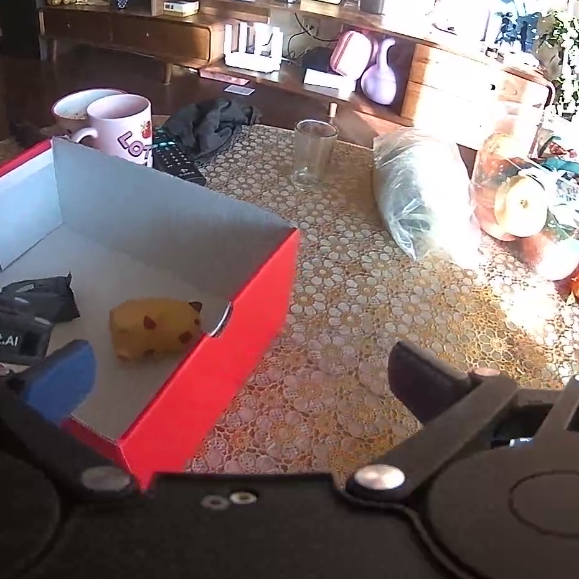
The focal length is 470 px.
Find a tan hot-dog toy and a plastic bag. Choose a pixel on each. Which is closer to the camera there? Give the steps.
Tan hot-dog toy: at (145, 327), depth ≈ 34.4 cm
Plastic bag: at (418, 172), depth ≈ 49.2 cm
Depths: 34.4 < 49.2
Closer to the camera: tan hot-dog toy
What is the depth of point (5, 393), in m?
0.076
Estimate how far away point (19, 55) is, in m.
2.486
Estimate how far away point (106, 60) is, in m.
2.381
